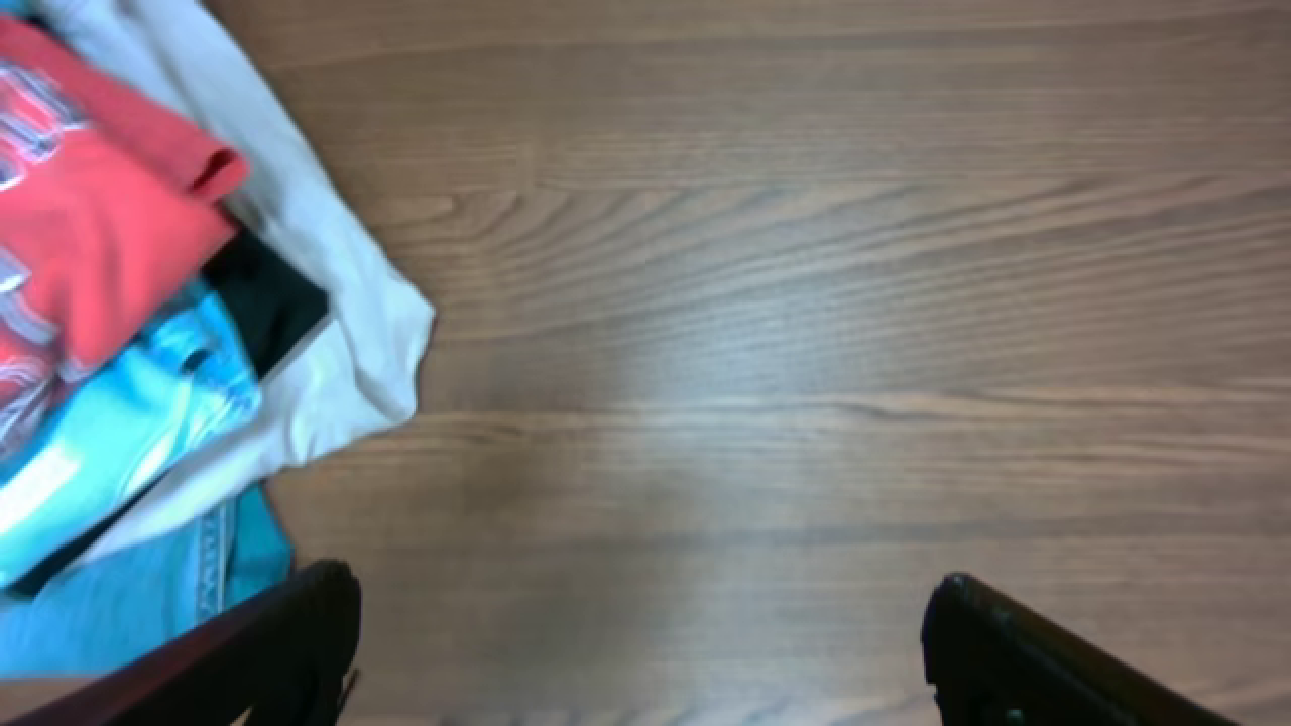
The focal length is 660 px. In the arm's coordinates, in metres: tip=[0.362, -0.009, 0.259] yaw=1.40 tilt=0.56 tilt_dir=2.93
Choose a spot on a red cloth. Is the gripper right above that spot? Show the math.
Red cloth: at (113, 172)
Where the gripper would land: (632, 474)
Error right in the image ~ -0.188 m
Error up in the image ~ 0.114 m
Image right, in the arm's axes = (cos(yaw), sin(yaw)) = (cos(1.40), sin(1.40)) = (0.170, 0.985)
Image up, in the arm's axes = (-sin(yaw), cos(yaw)) = (-0.985, 0.170)
Move = error right * image right + error up * image up = -0.188 * (0.170, 0.985) + 0.114 * (-0.985, 0.170) = (-0.144, -0.166) m
New position = tip + move = (0.362, -0.009) + (-0.144, -0.166) = (0.218, -0.175) m
Length of the move = sqrt((-0.144)**2 + (-0.166)**2) = 0.220 m
Lined up (within 0.02 m)? 0.220 >= 0.02, so no
